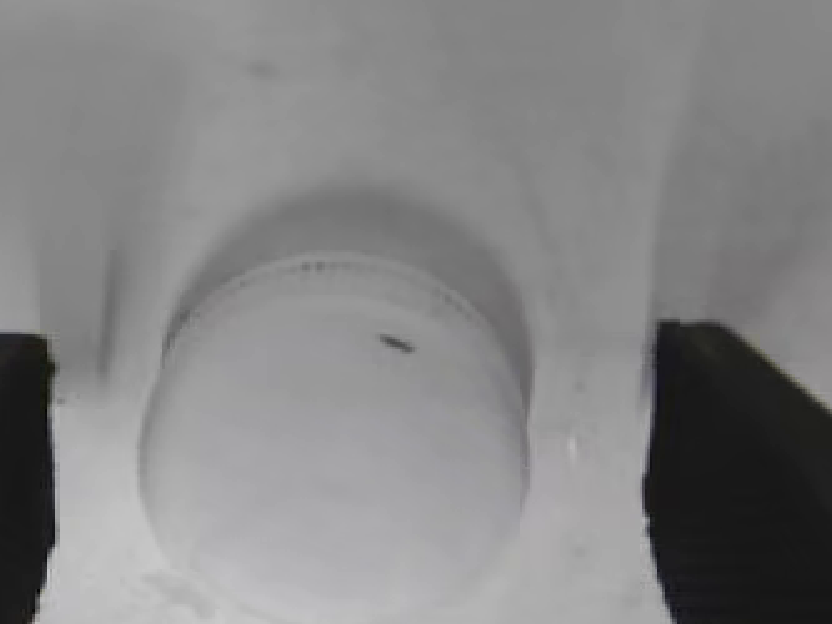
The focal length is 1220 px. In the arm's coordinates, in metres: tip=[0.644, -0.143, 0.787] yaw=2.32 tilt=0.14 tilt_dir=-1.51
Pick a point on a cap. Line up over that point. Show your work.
Cap: at (338, 443)
Spot straight below the gripper: (354, 413)
Offset right in the picture ≈ -0.002 m
Offset up in the picture ≈ -0.004 m
Picture right, in the arm's axes = (cos(yaw), sin(yaw)) = (cos(2.32), sin(2.32)) = (-0.681, 0.732)
Picture up, in the arm's axes = (-sin(yaw), cos(yaw)) = (-0.732, -0.681)
Move = offset right · picture right + offset up · picture up = -0.002 · (-0.681, 0.732) + (-0.004) · (-0.732, -0.681) = (0.004, 0.001) m
New position = tip + move = (0.644, -0.143) + (0.004, 0.001) = (0.648, -0.142) m
Distance to move = √(0.004² + 0.001²) = 0.004 m
Lined up before the move (within 0.02 m)? 0.004 < 0.02, so yes
